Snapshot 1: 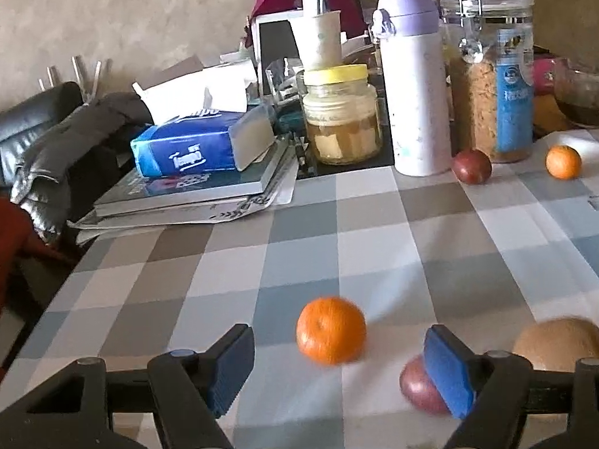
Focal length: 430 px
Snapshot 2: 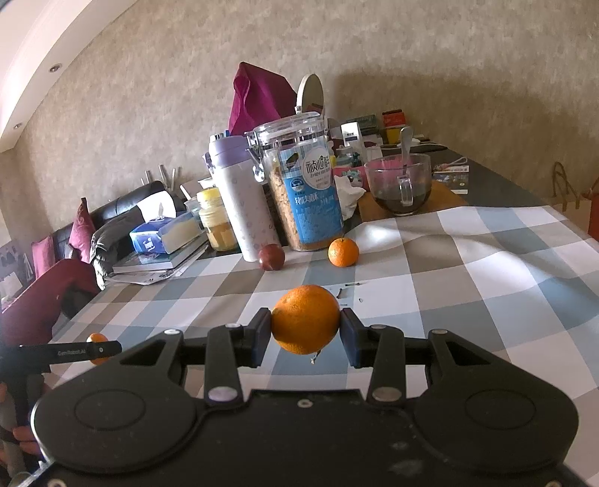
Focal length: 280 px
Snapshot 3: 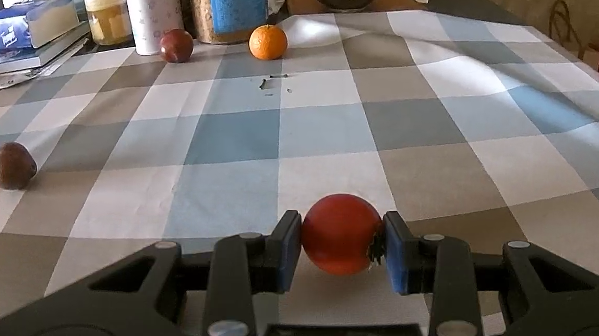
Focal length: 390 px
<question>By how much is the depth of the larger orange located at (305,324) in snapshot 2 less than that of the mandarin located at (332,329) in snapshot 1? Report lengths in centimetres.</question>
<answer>11.1 centimeters</answer>
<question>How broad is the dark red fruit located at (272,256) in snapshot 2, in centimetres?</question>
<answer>3.6 centimeters</answer>
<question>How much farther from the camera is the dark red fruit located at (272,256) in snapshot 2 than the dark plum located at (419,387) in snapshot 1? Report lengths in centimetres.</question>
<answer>16.6 centimeters</answer>
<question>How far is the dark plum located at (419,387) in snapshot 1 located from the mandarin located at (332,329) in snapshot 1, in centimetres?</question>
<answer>6.2 centimeters</answer>
